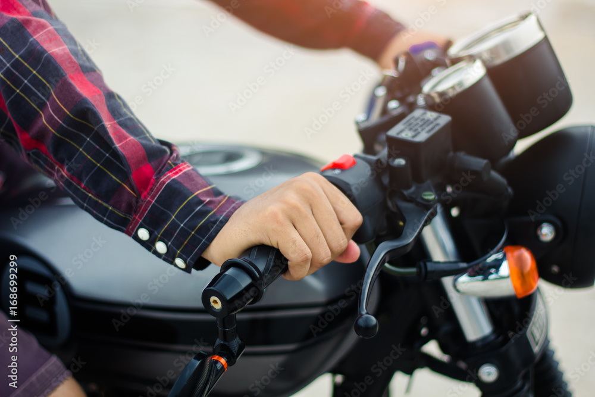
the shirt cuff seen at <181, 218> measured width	9.6cm.
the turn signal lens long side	5.6cm.
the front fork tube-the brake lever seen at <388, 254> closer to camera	The brake lever.
